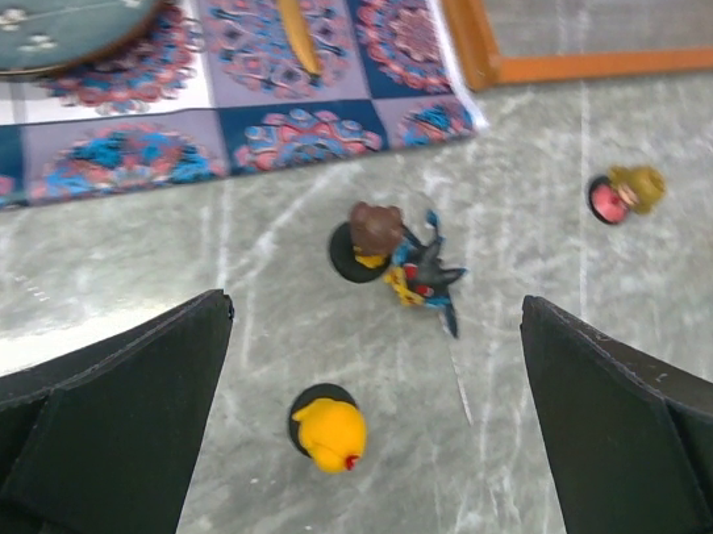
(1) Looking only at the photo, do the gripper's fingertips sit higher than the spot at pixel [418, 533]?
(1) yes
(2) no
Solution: (1)
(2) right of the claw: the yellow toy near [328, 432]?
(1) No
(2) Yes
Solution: (1)
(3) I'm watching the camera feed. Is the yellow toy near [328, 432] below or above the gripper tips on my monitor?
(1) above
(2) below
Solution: (2)
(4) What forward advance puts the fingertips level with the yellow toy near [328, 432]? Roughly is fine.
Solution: 17 millimeters.
